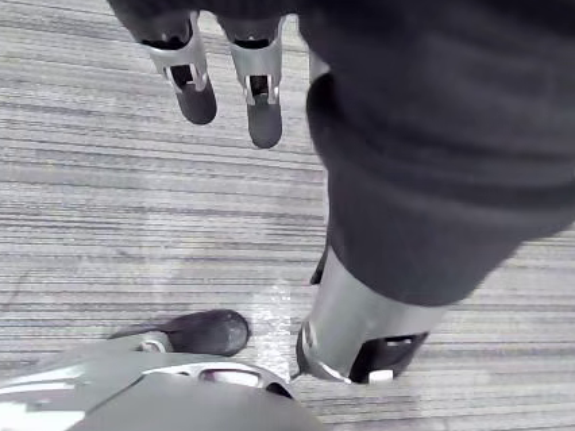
Operator: Depth-wise, pixel <327, 111> or pixel <568, 361>: which comes first?
A) pixel <327, 111>
B) pixel <568, 361>
Robot: A) pixel <327, 111>
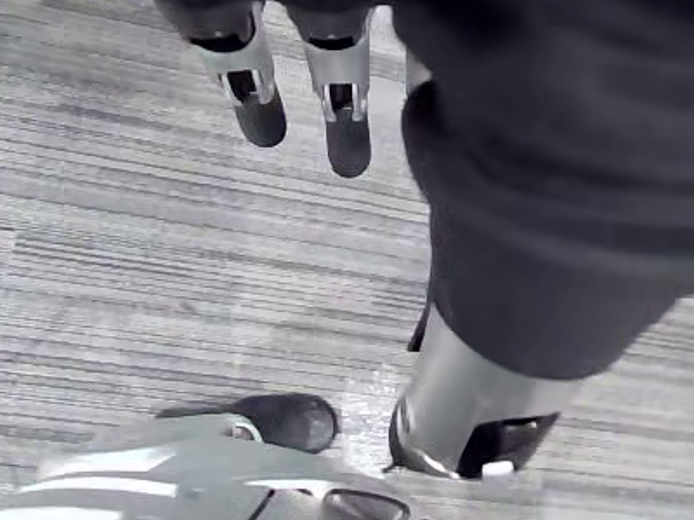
Operator: Depth-wise, pixel <195, 181> or pixel <236, 21>: which comes first?
A) pixel <195, 181>
B) pixel <236, 21>
Robot: B) pixel <236, 21>
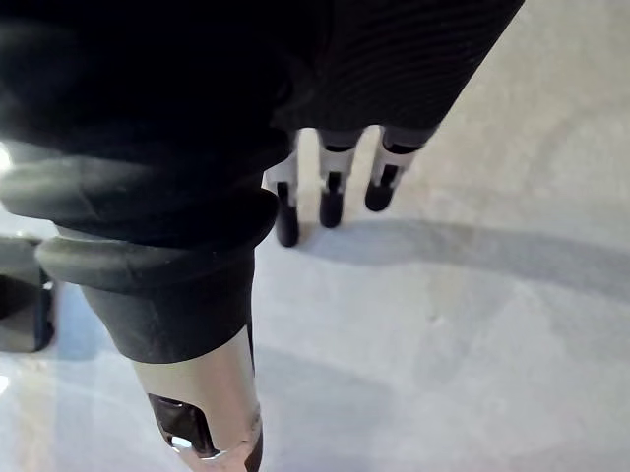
Operator: Depth-wise, pixel <243, 361> or pixel <164, 243>: which comes first?
A) pixel <243, 361>
B) pixel <164, 243>
Robot: B) pixel <164, 243>
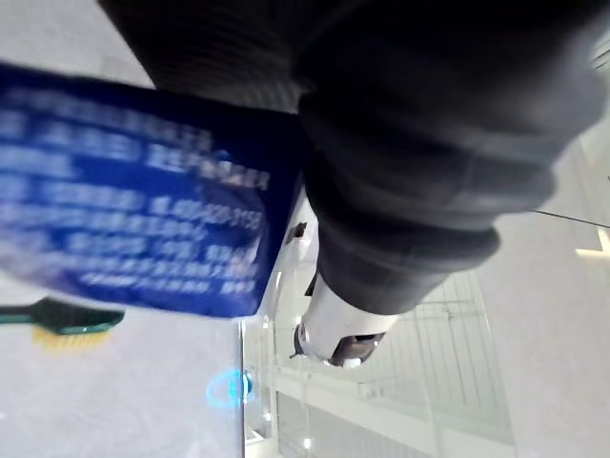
Operator: Depth-wise, pixel <469, 125> or pixel <38, 441>: which comes first?
A) pixel <469, 125>
B) pixel <38, 441>
Robot: A) pixel <469, 125>
